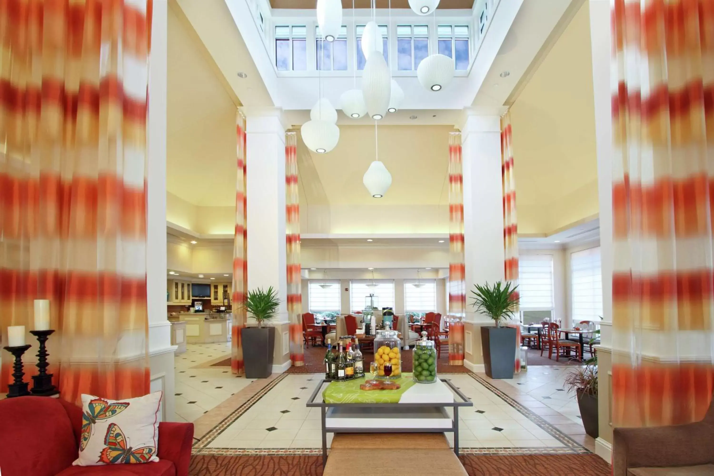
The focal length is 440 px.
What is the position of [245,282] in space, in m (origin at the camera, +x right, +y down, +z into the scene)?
(-1.99, 0.79, 7.86)

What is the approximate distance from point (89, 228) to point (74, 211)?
0.47 ft

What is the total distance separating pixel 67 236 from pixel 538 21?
5.67 metres

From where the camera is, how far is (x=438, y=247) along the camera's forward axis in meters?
13.4

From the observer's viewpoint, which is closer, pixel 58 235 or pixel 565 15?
pixel 58 235

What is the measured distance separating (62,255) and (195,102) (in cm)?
627

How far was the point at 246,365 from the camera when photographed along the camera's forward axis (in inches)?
287

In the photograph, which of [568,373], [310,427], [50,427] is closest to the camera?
[50,427]

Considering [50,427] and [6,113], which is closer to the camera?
[50,427]

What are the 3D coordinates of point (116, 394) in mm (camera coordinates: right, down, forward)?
(-1617, 1052, 2955)

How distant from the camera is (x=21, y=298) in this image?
297 centimetres

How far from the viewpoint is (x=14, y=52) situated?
3.10 metres

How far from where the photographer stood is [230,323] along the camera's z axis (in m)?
14.9

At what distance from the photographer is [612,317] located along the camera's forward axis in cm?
330

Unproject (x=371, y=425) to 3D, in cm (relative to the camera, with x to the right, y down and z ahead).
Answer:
(11, 136, 318)

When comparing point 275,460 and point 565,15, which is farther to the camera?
point 565,15

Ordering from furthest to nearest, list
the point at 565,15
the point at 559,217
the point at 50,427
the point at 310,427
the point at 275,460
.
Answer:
the point at 559,217 > the point at 565,15 > the point at 310,427 > the point at 275,460 > the point at 50,427

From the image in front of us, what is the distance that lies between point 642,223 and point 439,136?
27.0 ft

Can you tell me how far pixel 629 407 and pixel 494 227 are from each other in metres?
5.18

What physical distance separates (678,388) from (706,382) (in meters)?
0.16

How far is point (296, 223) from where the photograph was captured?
8.70m

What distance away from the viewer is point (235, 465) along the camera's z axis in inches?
142

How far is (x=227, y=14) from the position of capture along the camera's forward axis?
5.48m
